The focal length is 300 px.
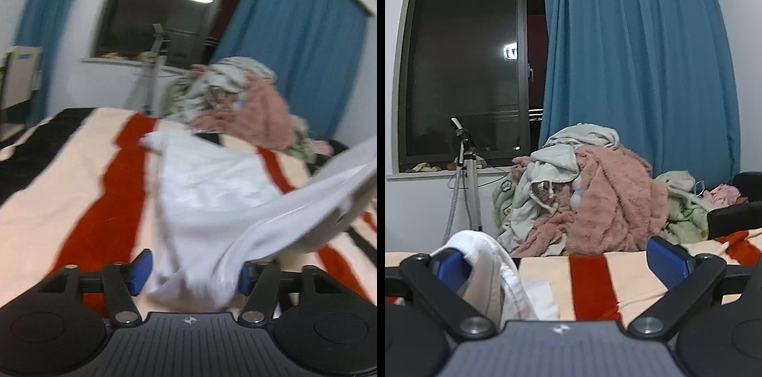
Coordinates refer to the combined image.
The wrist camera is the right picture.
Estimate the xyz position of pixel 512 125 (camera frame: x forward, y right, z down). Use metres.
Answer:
(1.895, -0.402, -0.419)

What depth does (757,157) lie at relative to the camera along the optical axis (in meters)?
1.752

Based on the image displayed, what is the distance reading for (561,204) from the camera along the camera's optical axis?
132.1cm

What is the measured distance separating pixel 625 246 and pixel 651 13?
1.618 meters

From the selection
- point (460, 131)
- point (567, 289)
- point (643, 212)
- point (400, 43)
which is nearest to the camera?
point (567, 289)

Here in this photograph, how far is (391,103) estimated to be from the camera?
5.498 feet

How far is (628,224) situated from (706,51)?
4.889ft

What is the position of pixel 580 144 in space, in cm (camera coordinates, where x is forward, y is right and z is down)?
(141.4, 3.5, -21.3)

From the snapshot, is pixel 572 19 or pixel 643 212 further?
pixel 572 19

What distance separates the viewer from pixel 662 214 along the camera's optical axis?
130.0 cm

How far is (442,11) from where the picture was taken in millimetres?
1732

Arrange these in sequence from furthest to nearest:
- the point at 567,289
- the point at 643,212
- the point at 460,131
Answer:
the point at 460,131 > the point at 643,212 > the point at 567,289

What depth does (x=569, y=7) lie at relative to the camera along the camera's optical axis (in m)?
1.674

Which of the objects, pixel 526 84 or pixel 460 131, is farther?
pixel 526 84

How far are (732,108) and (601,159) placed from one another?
4.255ft

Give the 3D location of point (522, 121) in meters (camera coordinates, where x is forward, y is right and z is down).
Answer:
(1.897, -0.338, -0.440)

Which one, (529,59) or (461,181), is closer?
(461,181)

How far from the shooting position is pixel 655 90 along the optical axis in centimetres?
179.4

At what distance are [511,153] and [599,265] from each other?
136.0 centimetres

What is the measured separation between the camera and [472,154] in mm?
1446

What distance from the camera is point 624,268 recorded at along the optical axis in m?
0.650

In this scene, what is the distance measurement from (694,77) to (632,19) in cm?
59.0

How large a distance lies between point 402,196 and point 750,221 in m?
2.018
